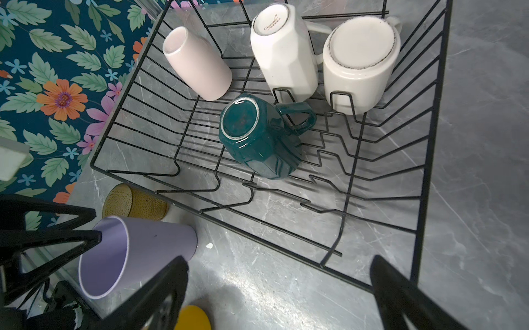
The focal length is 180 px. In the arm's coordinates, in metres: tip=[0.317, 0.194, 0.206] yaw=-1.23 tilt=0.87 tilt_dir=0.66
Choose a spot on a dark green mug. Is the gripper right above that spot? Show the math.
Dark green mug: at (259, 140)
Where the gripper would land: (320, 246)
Error right in the picture ≈ -0.038 m
Error up in the picture ≈ 0.099 m
Picture right, in the arm's axes = (cos(yaw), sin(yaw)) = (cos(-1.23), sin(-1.23)) = (0.334, -0.942)
Picture up, in the arm's axes = (-sin(yaw), cos(yaw)) = (0.942, 0.334)
Move = error right · picture right + error up · picture up = -0.038 · (0.334, -0.942) + 0.099 · (0.942, 0.334) = (0.081, 0.069) m
New position = tip + move = (0.317, 0.194) + (0.081, 0.069) = (0.398, 0.263) m
Length of the move = √(0.081² + 0.069²) = 0.106 m
Lined up (within 0.02 m)? 0.106 ≥ 0.02, so no
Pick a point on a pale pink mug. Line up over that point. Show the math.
Pale pink mug: at (197, 63)
Where the gripper would land: (320, 246)
Error right in the picture ≈ -0.167 m
Error up in the picture ≈ 0.261 m
Picture right, in the arm's axes = (cos(yaw), sin(yaw)) = (cos(-1.23), sin(-1.23)) = (0.334, -0.942)
Picture up, in the arm's axes = (-sin(yaw), cos(yaw)) = (0.942, 0.334)
Move = error right · picture right + error up · picture up = -0.167 · (0.334, -0.942) + 0.261 · (0.942, 0.334) = (0.190, 0.244) m
New position = tip + move = (0.317, 0.194) + (0.190, 0.244) = (0.507, 0.438) m
Length of the move = √(0.190² + 0.244²) = 0.309 m
Already lined up (within 0.02 m)? 0.309 ≥ 0.02, so no
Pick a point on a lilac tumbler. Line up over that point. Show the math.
Lilac tumbler: at (140, 244)
Where the gripper would land: (320, 246)
Error right in the picture ≈ -0.206 m
Error up in the picture ≈ 0.000 m
Picture right, in the arm's axes = (cos(yaw), sin(yaw)) = (cos(-1.23), sin(-1.23)) = (0.334, -0.942)
Picture up, in the arm's axes = (-sin(yaw), cos(yaw)) = (0.942, 0.334)
Move = error right · picture right + error up · picture up = -0.206 · (0.334, -0.942) + 0.000 · (0.942, 0.334) = (-0.069, 0.194) m
New position = tip + move = (0.317, 0.194) + (-0.069, 0.194) = (0.248, 0.388) m
Length of the move = √((-0.069)² + 0.194²) = 0.206 m
Already lined up (within 0.02 m)? 0.206 ≥ 0.02, so no
